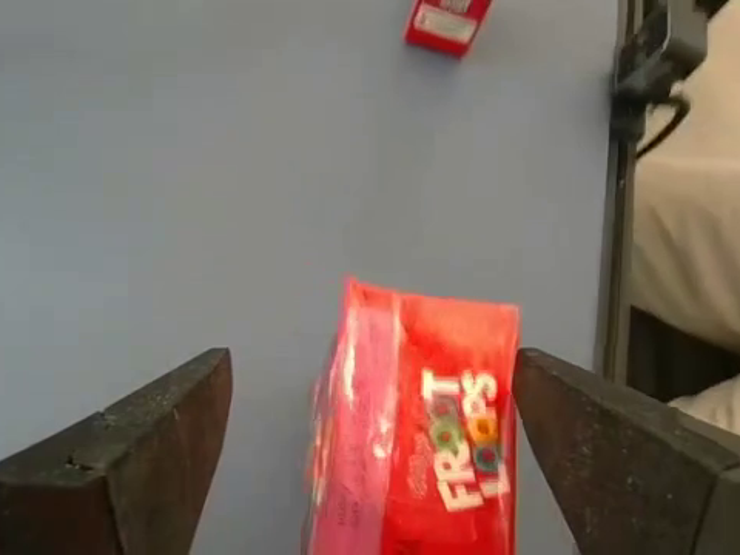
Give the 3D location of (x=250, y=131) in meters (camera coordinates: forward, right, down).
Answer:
(0.294, -0.072, -0.087)

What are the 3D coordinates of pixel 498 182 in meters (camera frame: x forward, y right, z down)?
(0.334, 0.083, -0.062)

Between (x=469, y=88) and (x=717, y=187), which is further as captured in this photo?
(x=717, y=187)

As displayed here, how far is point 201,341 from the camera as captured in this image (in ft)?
0.786

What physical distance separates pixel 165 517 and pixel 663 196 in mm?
429

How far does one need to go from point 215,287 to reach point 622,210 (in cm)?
26.5

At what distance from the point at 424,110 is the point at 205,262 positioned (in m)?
0.182

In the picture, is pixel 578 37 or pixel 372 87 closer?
pixel 372 87

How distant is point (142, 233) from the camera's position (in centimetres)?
25.2

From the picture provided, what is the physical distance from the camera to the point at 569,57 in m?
0.404

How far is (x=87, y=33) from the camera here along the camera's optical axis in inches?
11.37

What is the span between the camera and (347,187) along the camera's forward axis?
299 millimetres

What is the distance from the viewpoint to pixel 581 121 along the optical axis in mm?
379

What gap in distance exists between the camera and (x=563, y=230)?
1.091 feet

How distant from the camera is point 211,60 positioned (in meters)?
0.307

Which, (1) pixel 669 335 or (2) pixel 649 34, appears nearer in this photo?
(2) pixel 649 34

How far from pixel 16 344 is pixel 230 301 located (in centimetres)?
9.9
